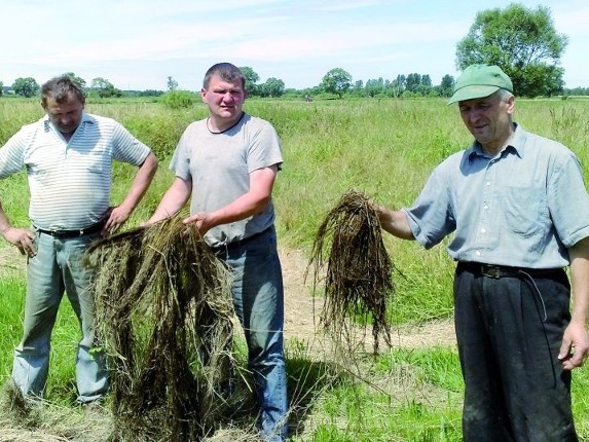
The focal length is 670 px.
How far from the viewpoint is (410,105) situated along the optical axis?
16.1m

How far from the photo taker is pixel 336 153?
38.4ft

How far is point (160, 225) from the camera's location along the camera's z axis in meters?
3.34

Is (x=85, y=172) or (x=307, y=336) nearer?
(x=85, y=172)

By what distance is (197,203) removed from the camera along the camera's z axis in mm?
3668

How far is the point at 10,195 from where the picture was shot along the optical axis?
10473 mm

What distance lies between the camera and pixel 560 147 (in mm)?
2698

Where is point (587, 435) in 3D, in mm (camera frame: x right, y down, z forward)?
(1599, 1170, 3681)

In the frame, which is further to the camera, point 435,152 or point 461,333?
point 435,152

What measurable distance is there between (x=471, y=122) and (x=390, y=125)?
36.6 ft

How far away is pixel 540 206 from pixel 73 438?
2.83 m

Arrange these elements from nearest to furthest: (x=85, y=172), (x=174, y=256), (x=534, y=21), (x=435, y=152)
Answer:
(x=174, y=256), (x=85, y=172), (x=435, y=152), (x=534, y=21)

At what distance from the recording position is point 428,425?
3.88 m

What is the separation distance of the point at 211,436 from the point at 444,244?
12.5 feet

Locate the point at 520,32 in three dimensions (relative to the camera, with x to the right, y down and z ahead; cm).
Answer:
(1842, -1536, 5487)

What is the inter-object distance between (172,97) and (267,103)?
16.5ft

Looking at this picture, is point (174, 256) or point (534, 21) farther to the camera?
point (534, 21)

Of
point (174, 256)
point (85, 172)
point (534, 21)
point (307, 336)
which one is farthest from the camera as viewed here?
point (534, 21)

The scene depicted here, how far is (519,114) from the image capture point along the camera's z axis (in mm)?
14306

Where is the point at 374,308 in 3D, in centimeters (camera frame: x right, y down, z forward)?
(43, 47, 357)

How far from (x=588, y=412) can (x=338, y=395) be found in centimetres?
151

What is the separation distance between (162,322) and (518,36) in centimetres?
5706

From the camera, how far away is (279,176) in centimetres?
1062
